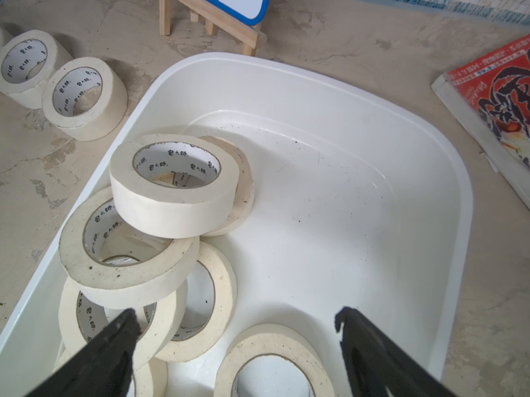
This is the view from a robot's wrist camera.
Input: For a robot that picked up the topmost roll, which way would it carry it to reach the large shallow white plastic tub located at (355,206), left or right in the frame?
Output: Right
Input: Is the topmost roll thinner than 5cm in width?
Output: No
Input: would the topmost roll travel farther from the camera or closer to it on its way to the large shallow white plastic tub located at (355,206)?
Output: Farther
